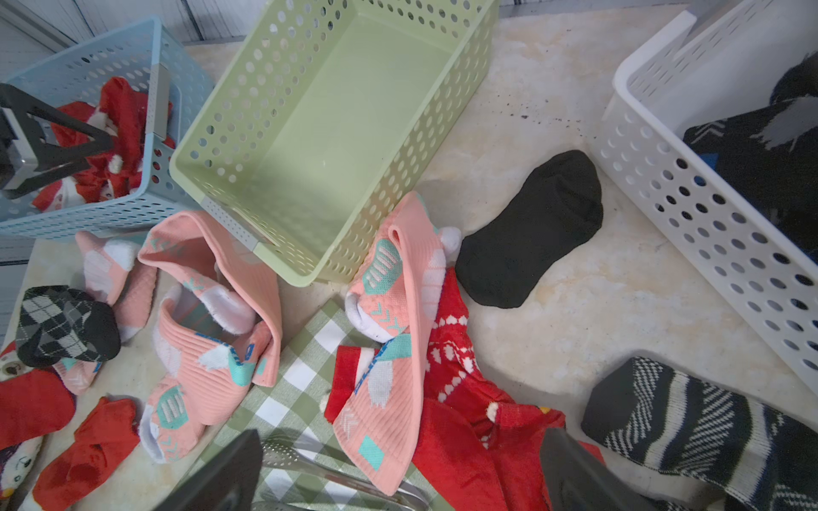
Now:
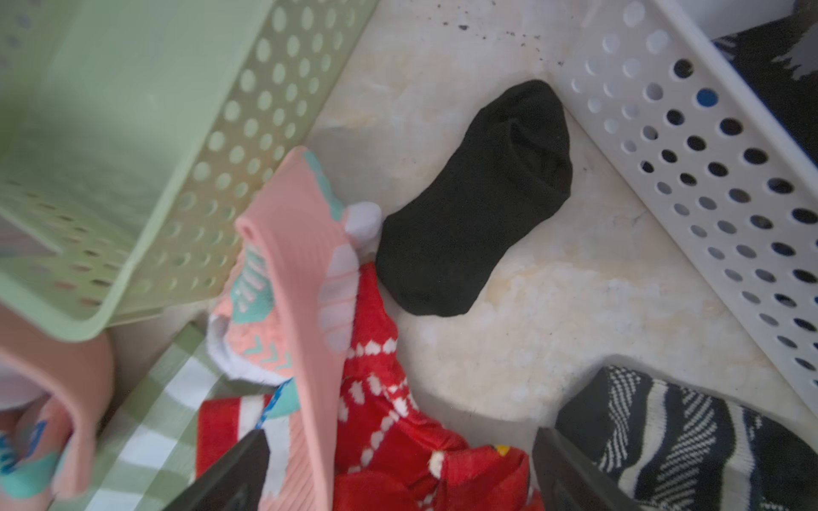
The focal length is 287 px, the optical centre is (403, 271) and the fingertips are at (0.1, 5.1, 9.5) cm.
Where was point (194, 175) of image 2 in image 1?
[365, 205]
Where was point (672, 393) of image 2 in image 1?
[693, 384]
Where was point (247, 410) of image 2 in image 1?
[364, 356]
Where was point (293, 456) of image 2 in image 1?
[394, 385]
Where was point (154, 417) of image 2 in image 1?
[306, 354]
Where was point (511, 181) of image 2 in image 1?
[555, 216]
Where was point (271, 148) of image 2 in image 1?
[396, 192]
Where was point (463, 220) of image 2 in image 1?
[519, 241]
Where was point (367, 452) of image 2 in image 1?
[442, 395]
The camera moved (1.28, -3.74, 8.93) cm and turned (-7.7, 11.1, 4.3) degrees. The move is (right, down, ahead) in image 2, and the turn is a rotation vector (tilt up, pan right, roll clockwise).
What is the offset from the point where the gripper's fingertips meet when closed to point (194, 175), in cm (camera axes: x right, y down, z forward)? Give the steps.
Same point in image 1: (365, 205)
Lens distortion: small
Corrected for the turn = (365, 205) rotated by (7.7, -11.1, -4.3) degrees = (296, 164)
Shift in x = 296 − 194 = 102 px
Pixels from centre = 296 − 403 = -107 px
Depth = (focal length × move right − pixels from centre × move ahead) / shift = (287 × 1.28 − (-107) × 8.93) / 102 = (367.36 − (-955.51)) / 102 = 1322.87 / 102 = 13.0 cm
Right of the camera ≈ -9.5 cm
Down from the camera ≈ -4.0 cm
From the fingertips = (right, down, depth) − fingertips = (-9.5, -4.0, 13.0) − (0.1, 5.1, 9.5) = (-9.6, -9.1, 3.5) cm
If I closed now, would that point be between the fingertips? no
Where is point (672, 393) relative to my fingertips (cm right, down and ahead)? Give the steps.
Same point in image 1: (693, 384)
Lens distortion: small
Corrected for the turn = (693, 384) rotated by (7.7, -11.1, -4.3) degrees = (596, 312)
Shift in y = 312 − 393 = -81 px
Pixels from centre = 312 − 271 = 41 px
Depth = (focal length × move down − pixels from centre × move ahead) / shift = (287 × (-3.74) − 41 × 8.93) / (-81) = (-1073.38 − 366.13) / (-81) = -1439.51 / (-81) = 17.8 cm
Right of the camera ≈ 16.8 cm
Down from the camera ≈ 7.1 cm
From the fingertips = (right, down, depth) − fingertips = (16.8, 7.1, 17.8) − (0.1, 5.1, 9.5) = (16.7, 2.0, 8.3) cm
If I closed now, would that point be between the fingertips? no
